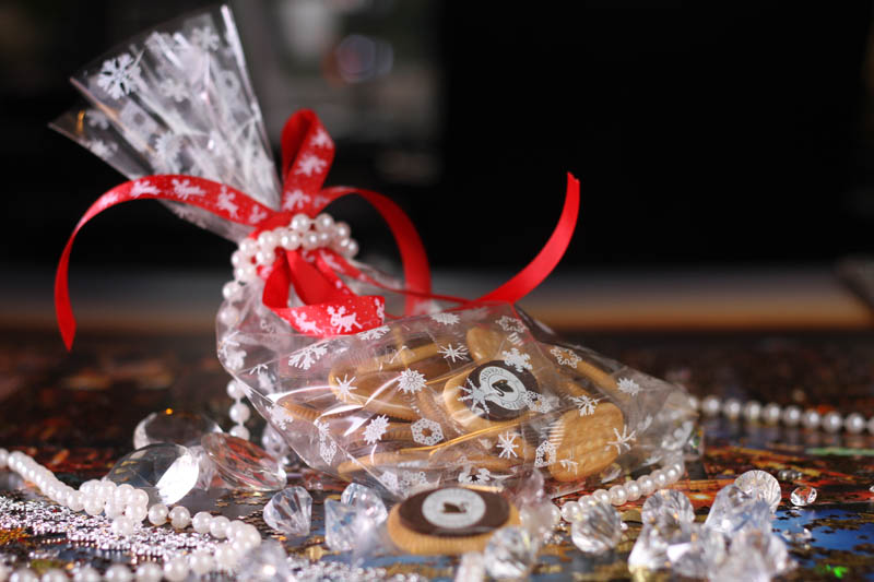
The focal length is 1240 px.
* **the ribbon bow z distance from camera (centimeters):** 59
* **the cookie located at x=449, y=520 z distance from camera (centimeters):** 46
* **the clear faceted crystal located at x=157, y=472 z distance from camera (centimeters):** 51
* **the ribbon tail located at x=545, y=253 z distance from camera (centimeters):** 57
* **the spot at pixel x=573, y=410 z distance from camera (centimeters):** 52
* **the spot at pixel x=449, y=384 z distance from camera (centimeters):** 51
